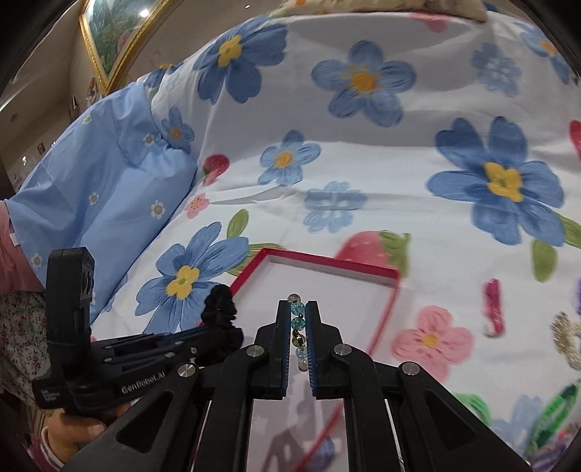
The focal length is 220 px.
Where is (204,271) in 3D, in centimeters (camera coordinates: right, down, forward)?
(-16.3, 4.1, 38.1)

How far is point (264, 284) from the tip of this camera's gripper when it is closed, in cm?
19.9

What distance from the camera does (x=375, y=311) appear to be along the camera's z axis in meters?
0.227

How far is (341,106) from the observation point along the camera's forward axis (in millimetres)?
340

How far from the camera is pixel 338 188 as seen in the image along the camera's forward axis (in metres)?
0.367

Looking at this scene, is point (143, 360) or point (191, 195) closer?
point (143, 360)

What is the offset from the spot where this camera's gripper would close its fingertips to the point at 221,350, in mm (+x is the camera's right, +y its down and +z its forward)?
(-66, 53, 47)

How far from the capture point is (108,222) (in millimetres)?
463

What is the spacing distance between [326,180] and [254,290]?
0.228m

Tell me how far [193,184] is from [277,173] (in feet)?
1.127

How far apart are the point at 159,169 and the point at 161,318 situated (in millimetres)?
452

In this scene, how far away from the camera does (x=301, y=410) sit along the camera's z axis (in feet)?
0.578

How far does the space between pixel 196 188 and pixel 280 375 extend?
0.647 meters

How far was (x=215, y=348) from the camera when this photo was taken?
6.73 inches

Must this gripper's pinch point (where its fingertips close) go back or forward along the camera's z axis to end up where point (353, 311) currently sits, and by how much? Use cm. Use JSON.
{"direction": "forward", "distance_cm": 10.8}

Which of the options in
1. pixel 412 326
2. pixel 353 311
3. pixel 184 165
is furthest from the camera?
pixel 184 165

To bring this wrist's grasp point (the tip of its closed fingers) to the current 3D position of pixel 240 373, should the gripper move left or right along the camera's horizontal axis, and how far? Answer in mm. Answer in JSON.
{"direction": "left", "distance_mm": 19}

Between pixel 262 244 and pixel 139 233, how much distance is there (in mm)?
389

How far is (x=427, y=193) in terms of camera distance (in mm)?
290

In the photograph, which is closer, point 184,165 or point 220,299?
point 220,299

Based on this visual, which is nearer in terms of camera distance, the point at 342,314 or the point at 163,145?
the point at 342,314

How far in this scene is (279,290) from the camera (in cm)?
30.5

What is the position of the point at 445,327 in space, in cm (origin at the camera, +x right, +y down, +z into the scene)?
(14.9, 7.8, 17.7)

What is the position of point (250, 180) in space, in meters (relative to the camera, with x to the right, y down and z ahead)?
(-0.100, -0.154, 0.482)

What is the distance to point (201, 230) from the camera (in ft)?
1.546

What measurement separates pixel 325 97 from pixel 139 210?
0.539 meters

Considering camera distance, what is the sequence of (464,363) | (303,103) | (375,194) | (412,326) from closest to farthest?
1. (464,363)
2. (412,326)
3. (375,194)
4. (303,103)
